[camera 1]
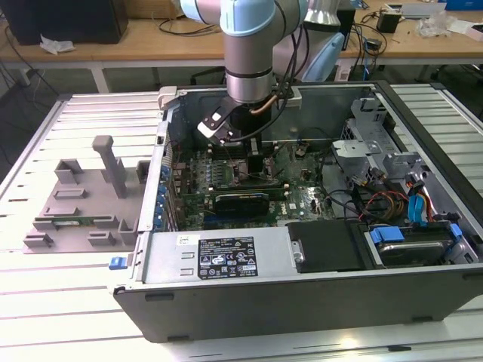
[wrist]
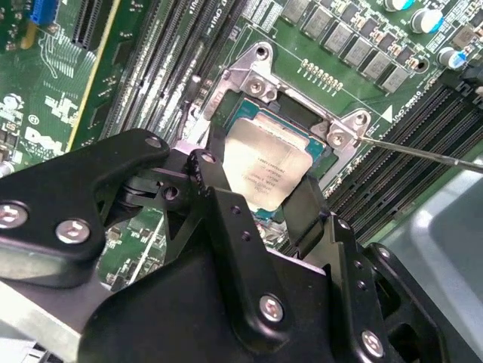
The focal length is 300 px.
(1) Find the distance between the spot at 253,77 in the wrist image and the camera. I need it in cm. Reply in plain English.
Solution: Roughly 13.0 centimeters.
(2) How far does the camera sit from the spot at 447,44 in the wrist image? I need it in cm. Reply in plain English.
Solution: It's 12.4 centimeters away.
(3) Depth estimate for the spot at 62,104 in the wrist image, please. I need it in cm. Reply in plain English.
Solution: Somewhere near 14.8 centimeters.
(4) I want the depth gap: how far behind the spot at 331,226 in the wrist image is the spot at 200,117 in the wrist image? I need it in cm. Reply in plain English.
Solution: Looks like 2.7 centimeters.
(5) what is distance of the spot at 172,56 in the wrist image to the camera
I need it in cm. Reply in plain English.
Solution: I'd estimate 13.2 centimeters.
